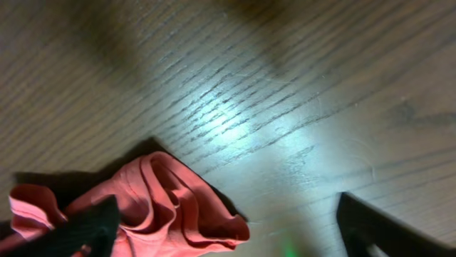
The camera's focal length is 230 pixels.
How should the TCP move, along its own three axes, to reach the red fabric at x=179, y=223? Go 3.1 centimetres left, 5.2 centimetres down and 4.2 centimetres forward.
